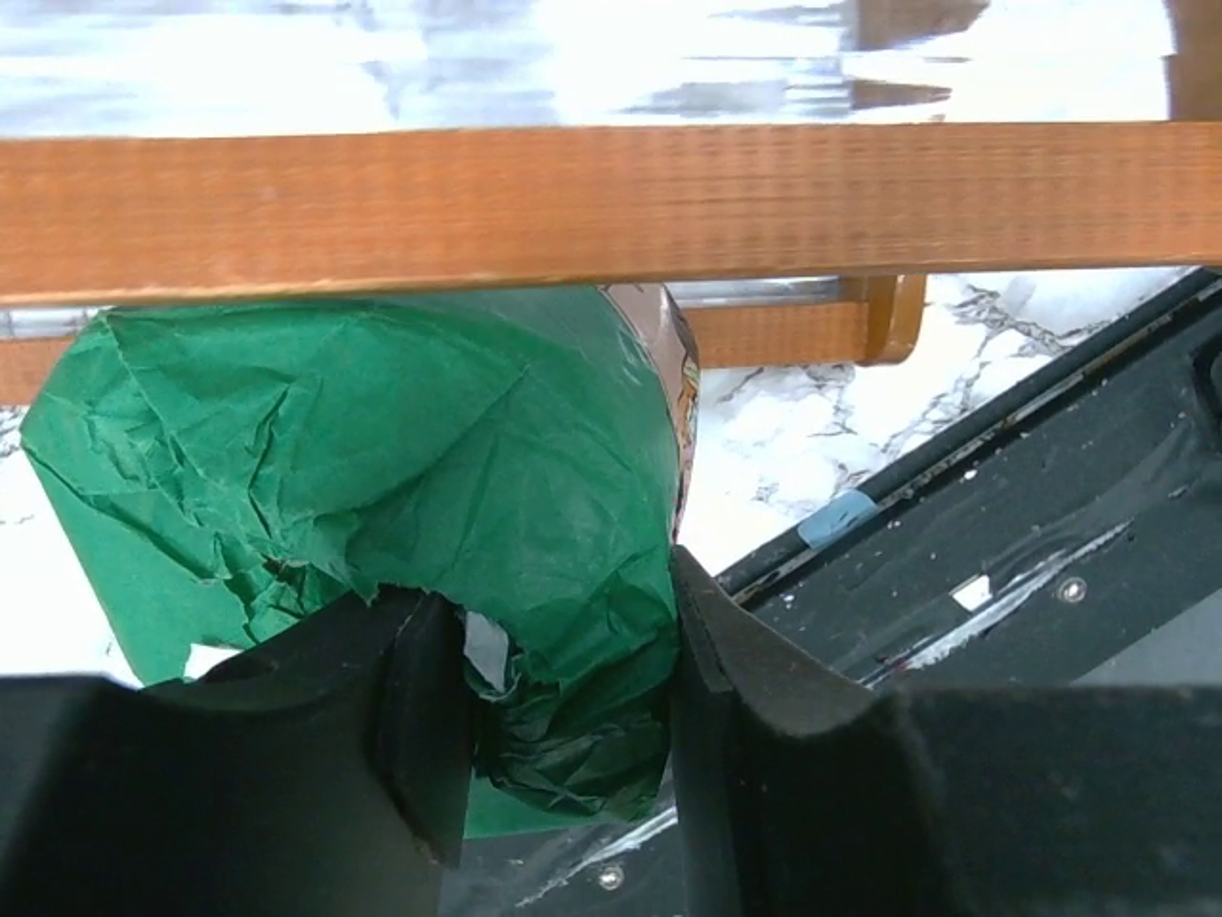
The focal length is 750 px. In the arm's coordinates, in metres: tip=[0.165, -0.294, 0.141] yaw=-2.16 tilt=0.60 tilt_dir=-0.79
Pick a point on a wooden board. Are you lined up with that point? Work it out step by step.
Wooden board: at (107, 220)
Going straight down, the gripper lands at: (584, 561)
Gap right in the picture ≈ -0.061 m
Gap up in the picture ≈ 0.064 m
Picture right, in the arm's axes = (cos(yaw), sin(yaw)) = (cos(-2.16), sin(-2.16)) = (-0.556, -0.831)
Picture up, in the arm's axes = (-sin(yaw), cos(yaw)) = (0.831, -0.556)
Move = gap right * picture right + gap up * picture up = -0.061 * (-0.556, -0.831) + 0.064 * (0.831, -0.556) = (0.087, 0.015) m
Target = tip + move = (0.165, -0.294) + (0.087, 0.015) = (0.252, -0.279) m
Length of the move = sqrt(0.087^2 + 0.015^2) = 0.088 m
Lined up (within 0.02 m)? 0.088 >= 0.02, so no
